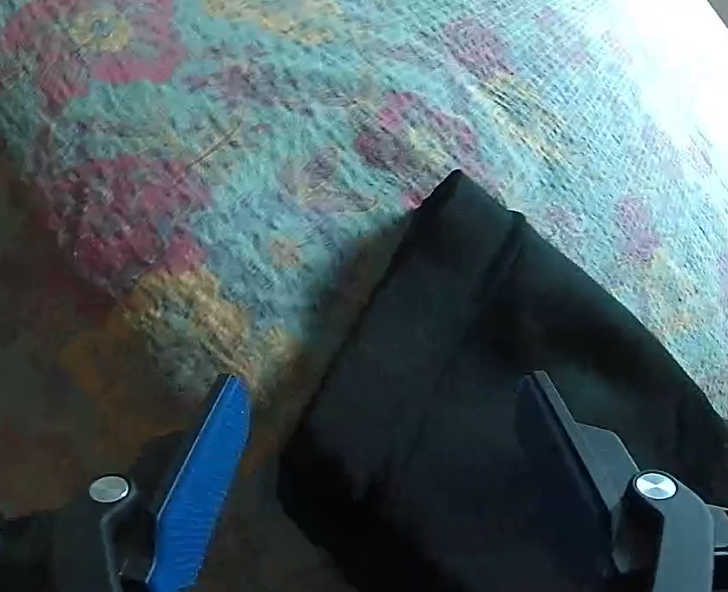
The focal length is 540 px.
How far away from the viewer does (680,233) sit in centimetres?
37.7

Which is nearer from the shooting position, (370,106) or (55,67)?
(55,67)

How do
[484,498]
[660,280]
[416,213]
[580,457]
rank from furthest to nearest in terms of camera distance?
[660,280]
[416,213]
[484,498]
[580,457]

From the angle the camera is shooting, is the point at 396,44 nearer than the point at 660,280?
Yes

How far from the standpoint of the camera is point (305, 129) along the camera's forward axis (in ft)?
0.694

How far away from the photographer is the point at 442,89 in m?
0.271

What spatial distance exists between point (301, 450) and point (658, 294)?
28.1cm

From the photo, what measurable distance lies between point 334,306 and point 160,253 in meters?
0.065

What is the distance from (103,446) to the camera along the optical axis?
16.5cm

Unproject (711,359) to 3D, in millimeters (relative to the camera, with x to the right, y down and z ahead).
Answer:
(264, 55, 340)

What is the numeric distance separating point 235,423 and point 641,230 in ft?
1.072

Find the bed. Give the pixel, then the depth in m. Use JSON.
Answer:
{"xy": [222, 32], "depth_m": 0.202}

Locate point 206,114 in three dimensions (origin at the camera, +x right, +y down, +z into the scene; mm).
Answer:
(-60, -68, 186)

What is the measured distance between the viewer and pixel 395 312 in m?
0.188

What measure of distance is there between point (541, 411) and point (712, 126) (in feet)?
2.219

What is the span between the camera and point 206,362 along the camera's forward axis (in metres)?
0.165

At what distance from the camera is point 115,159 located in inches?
6.41

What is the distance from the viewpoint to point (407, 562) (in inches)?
6.31
